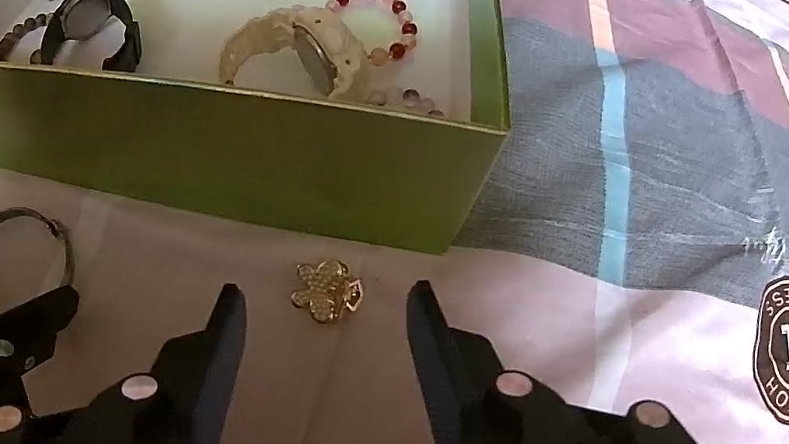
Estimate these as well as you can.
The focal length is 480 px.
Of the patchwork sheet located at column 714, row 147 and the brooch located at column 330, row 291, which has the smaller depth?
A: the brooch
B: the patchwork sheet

A

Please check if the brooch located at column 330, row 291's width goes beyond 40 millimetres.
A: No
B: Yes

A

